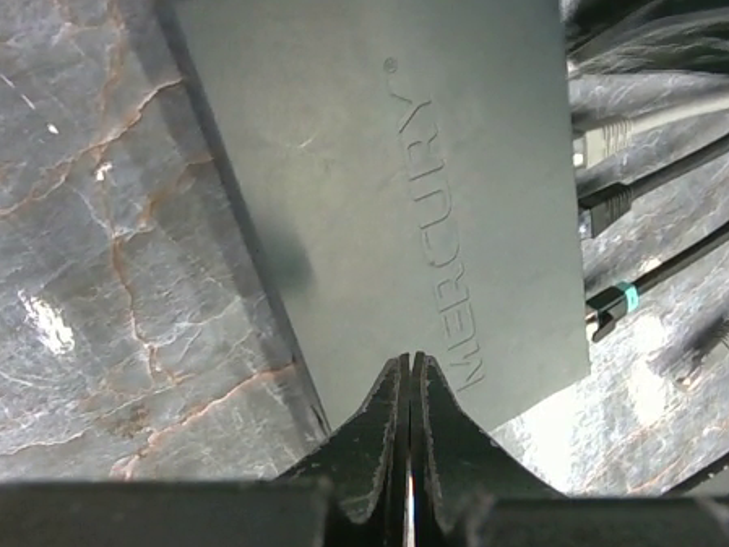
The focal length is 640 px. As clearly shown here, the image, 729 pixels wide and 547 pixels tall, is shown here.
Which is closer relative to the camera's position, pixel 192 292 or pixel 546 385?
pixel 192 292

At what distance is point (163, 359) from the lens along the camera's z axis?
191mm

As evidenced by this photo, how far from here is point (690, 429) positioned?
33.0 cm

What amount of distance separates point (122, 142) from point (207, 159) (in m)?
0.021

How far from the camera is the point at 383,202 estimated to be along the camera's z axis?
172 millimetres

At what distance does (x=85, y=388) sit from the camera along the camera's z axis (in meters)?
0.185

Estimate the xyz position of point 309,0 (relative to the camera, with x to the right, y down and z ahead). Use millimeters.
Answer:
(-12, -61, 145)

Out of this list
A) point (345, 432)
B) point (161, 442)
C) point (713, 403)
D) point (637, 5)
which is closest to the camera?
point (345, 432)

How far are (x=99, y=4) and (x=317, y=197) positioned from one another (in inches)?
2.58

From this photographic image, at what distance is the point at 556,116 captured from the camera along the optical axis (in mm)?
184

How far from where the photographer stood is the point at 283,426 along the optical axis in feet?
0.716

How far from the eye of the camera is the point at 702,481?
1.173 feet

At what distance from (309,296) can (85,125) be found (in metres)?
0.068

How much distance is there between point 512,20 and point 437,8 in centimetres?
2.3

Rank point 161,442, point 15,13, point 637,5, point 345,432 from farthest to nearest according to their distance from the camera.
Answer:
point 161,442
point 637,5
point 15,13
point 345,432

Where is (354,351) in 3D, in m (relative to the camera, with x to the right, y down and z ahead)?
(-0.003, 0.023, 0.186)

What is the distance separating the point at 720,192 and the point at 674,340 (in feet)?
0.239

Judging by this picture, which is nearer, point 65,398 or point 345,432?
point 345,432

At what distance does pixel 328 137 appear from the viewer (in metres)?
0.159

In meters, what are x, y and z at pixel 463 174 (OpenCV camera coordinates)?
(0.028, -0.028, 0.179)

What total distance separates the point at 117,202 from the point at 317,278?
0.055m

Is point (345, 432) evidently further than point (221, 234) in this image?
No

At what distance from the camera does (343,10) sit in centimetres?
14.9
